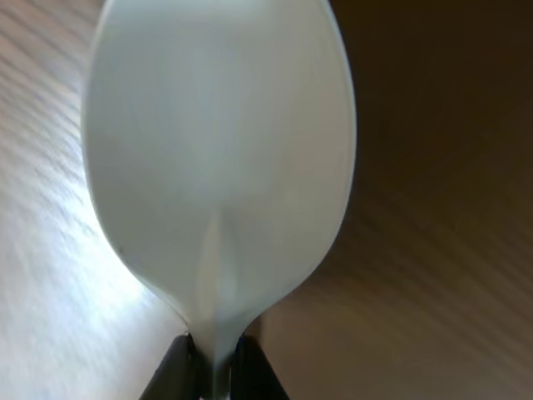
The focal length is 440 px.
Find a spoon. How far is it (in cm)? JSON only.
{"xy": [220, 108], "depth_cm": 8.3}
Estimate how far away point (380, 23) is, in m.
0.08
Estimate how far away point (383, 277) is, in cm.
10.7
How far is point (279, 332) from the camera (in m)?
0.12
